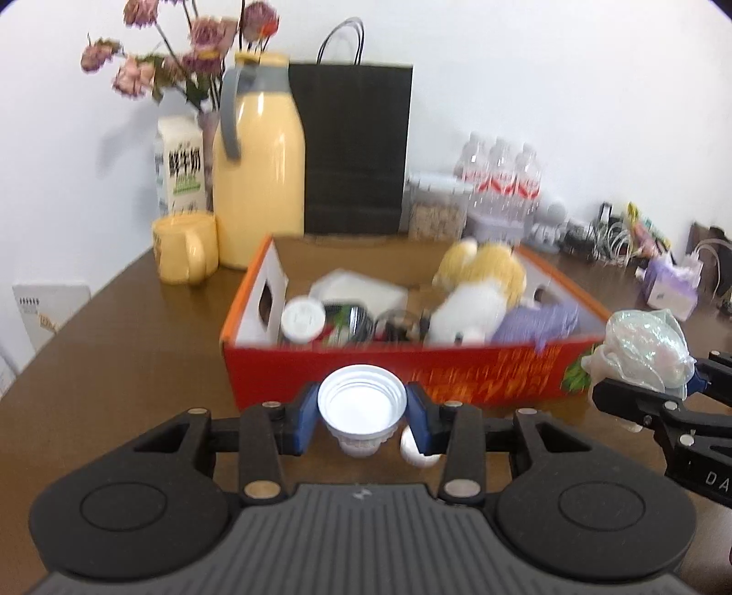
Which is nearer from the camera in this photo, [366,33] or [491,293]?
[491,293]

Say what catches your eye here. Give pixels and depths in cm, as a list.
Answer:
- purple cloth (535, 325): 26.1 cm
- wooden table (128, 348): 28.8 cm
- black paper bag (357, 147): 54.1 cm
- plush toy (480, 292): 27.5 cm
- yellow thermos (258, 169): 41.4 cm
- red cardboard box (411, 370): 21.7 cm

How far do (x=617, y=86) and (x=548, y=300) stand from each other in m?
0.73

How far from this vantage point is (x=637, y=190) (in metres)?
0.69

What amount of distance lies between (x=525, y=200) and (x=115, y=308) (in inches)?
30.12

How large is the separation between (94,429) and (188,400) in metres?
0.09

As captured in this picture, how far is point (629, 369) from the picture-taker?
0.14 metres

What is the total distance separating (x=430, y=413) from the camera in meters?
0.11

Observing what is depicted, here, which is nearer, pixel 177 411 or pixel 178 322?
pixel 177 411

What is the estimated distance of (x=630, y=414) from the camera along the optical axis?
0.419ft

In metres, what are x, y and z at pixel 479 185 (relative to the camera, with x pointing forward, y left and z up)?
(0.638, -0.236, 0.246)

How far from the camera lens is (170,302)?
1.228 ft

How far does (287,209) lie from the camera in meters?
0.47

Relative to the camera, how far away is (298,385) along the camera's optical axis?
0.700 ft

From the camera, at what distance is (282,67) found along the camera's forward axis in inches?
15.20

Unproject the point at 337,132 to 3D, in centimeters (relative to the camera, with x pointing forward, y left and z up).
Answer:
(53.0, 4.4, 29.7)

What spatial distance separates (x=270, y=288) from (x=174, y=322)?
12.1 cm

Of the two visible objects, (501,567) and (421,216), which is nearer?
(501,567)
